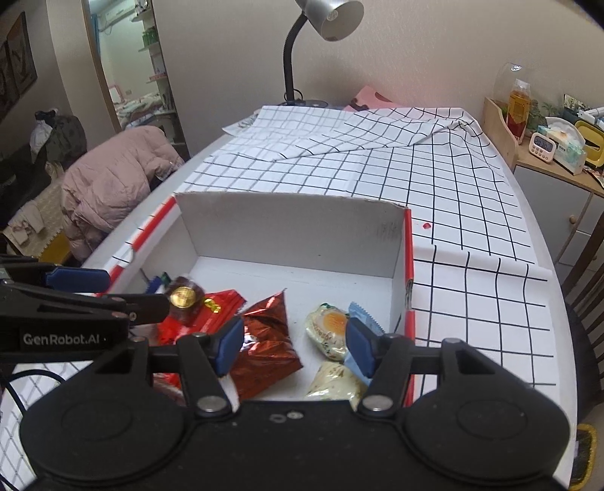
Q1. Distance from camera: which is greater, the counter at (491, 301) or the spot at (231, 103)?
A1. That's the spot at (231, 103).

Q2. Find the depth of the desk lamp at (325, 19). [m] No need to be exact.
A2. It's roughly 0.46 m from the lens.

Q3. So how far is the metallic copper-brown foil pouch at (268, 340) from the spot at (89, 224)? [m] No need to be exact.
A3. roughly 1.05 m

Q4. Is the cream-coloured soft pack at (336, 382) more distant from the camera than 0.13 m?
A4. yes

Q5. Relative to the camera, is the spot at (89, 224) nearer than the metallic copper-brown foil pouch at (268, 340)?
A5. no

